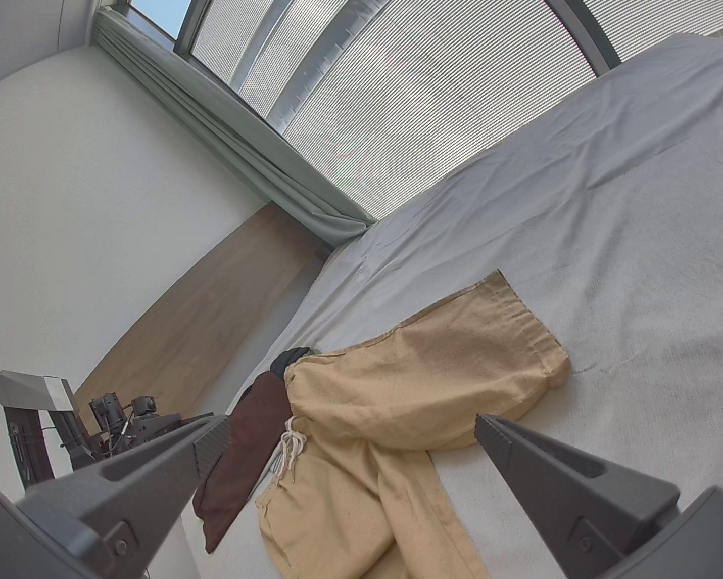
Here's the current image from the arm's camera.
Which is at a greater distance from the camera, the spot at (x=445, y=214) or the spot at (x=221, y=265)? The spot at (x=221, y=265) is farther.
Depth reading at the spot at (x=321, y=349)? Estimated at 67.1 centimeters.
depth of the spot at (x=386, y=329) Around 51.3 centimeters.
